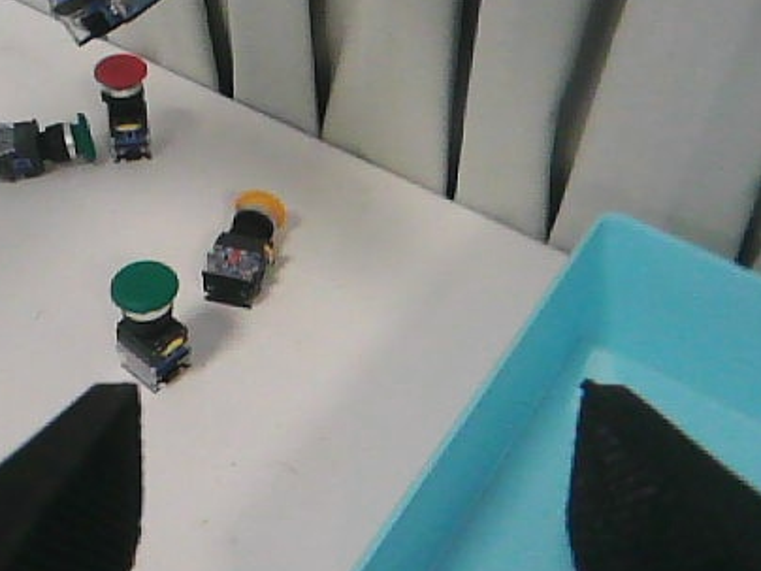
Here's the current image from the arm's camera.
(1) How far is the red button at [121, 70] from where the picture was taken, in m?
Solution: The red button at [121, 70] is at a depth of 0.681 metres.
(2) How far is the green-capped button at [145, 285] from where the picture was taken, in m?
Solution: The green-capped button at [145, 285] is at a depth of 0.531 metres.
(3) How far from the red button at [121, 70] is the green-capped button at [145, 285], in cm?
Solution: The segment joining the green-capped button at [145, 285] and the red button at [121, 70] has a length of 21.7 centimetres.
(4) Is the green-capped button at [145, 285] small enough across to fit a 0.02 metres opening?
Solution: no
